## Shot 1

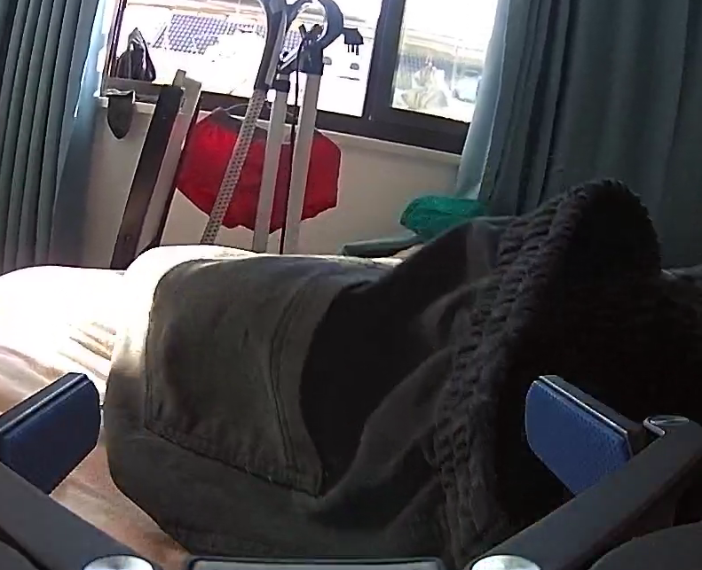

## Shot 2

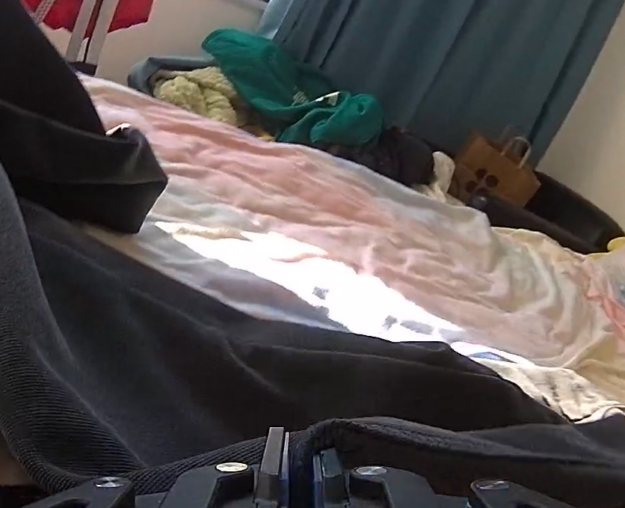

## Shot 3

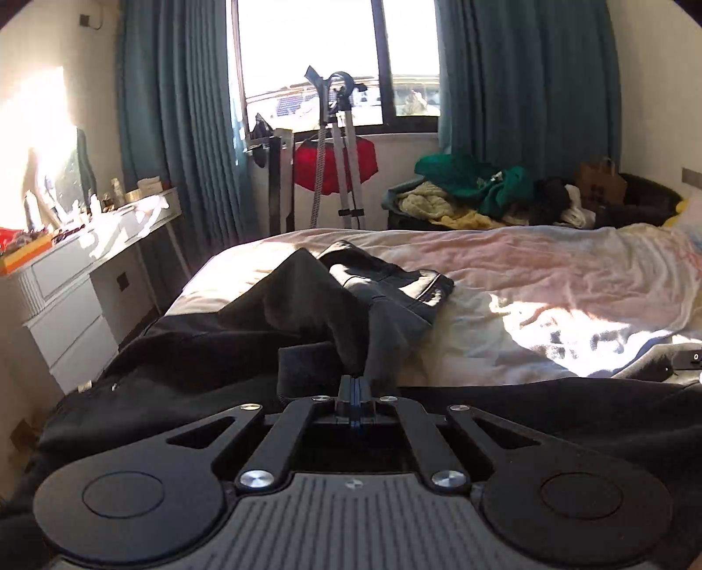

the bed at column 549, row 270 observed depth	0.56m
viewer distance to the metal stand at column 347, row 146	1.15m
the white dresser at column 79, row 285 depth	0.87m
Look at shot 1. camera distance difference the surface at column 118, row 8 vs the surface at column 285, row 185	0.40m
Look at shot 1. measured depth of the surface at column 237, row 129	1.41m
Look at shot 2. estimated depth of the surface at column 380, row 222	0.72m
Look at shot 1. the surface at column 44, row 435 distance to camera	0.11m
